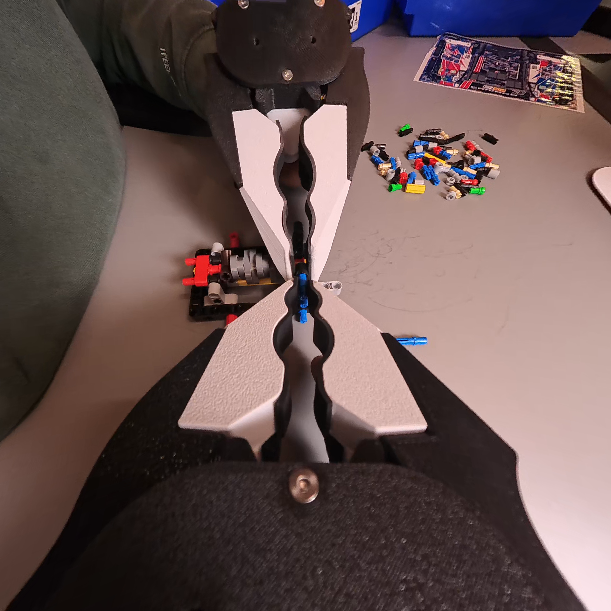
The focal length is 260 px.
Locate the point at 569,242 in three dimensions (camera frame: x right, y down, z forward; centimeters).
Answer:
(21.8, -5.2, 21.1)

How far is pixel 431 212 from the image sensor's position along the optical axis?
22.9 centimetres

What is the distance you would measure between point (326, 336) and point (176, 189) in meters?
0.231

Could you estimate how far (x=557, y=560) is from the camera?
120mm

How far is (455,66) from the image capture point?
1.191 feet

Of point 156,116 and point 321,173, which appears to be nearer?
point 321,173

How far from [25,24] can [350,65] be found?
21.5 cm

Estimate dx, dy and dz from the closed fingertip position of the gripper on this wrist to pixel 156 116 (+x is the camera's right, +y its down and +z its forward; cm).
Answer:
(-16.4, -19.2, 12.8)

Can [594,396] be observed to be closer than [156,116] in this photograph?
Yes

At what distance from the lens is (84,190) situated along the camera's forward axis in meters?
0.199

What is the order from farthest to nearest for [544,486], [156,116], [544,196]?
[156,116] > [544,196] > [544,486]

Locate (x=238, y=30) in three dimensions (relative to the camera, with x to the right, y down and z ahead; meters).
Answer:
(-0.035, -0.145, 0.135)

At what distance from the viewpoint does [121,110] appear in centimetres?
27.8

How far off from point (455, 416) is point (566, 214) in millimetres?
273

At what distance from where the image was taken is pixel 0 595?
0.115 metres

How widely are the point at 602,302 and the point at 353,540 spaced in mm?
253

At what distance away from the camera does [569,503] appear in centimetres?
13.0

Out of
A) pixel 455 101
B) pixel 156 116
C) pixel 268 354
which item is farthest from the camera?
pixel 455 101

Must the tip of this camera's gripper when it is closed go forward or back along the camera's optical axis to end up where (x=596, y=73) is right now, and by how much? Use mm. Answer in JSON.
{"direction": "forward", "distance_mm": 201}

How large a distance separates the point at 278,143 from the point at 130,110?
9.96 inches

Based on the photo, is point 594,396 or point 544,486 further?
point 594,396

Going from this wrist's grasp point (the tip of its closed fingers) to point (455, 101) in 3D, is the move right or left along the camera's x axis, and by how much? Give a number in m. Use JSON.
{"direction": "right", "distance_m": 0.187}

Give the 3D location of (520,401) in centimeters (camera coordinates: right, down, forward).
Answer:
(12.9, 5.7, 15.4)

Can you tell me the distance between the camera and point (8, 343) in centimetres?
14.3

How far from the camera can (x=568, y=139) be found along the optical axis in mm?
280

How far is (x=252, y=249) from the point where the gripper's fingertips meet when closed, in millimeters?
51

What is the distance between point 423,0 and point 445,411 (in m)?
0.582
